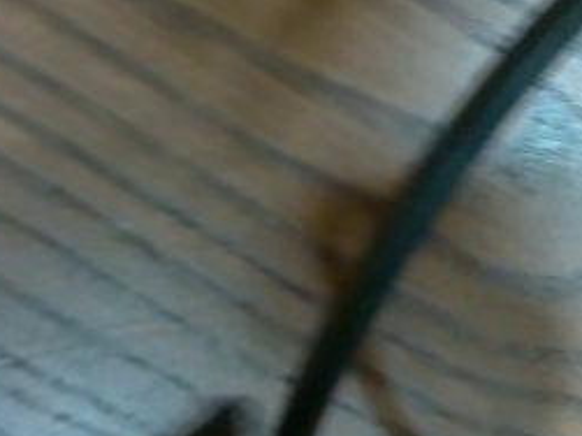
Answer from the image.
(1) What distance is point (56, 170) from the camera at in mm? Roughly is fine.
Solution: 110 millimetres
(2) Camera-to-point (464, 19) range in mm? Roughly is fine.
Solution: 98 millimetres
(3) From the camera, how far is point (56, 307) in mm? Roughly is fine.
Solution: 115 millimetres
(4) how far away is point (112, 28) from the camera in this shot
(in mm) Roughly is fine.
Solution: 104 millimetres
(5) what is distance of point (330, 314) to the camera
(in mm) Roughly is fine.
Solution: 111 millimetres
(6) What's the distance to point (348, 202) from the camera position in mm? Roughly is fine.
Solution: 106 millimetres
(7) Give an estimate of the distance between point (330, 314) and point (444, 33). (in mm) Roughly is fine.
Solution: 43 millimetres
(8) How far from the camera would you say point (444, 33) is in mm? Roughly is fine.
Solution: 99 millimetres
